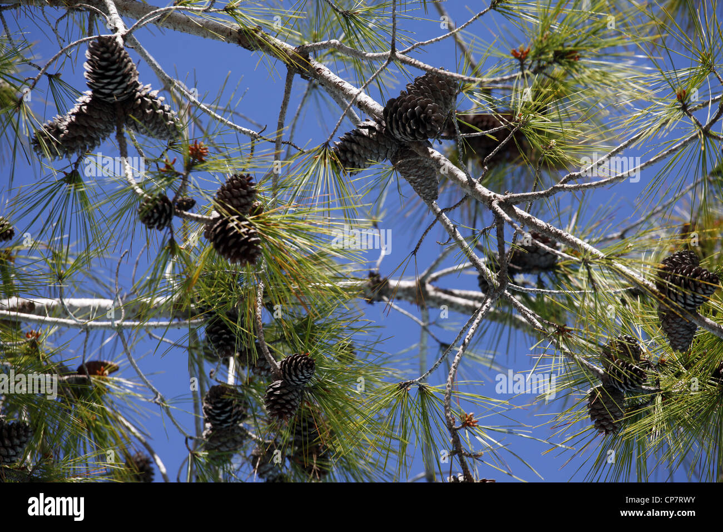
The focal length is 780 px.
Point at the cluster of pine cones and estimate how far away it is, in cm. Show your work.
Location: (106, 106)
Opposite edges: (35, 151), (148, 84)
Size in pixels = √((148 − 35)² + (151 − 84)²) = 131 px
Physical size ≈ 12.0 cm
Distance = focal length × physical size / size in pixels = 780 × 12.0 / 131 = 71.5 cm
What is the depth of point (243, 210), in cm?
64.6
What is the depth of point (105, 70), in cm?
69.6
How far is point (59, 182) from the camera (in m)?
0.723
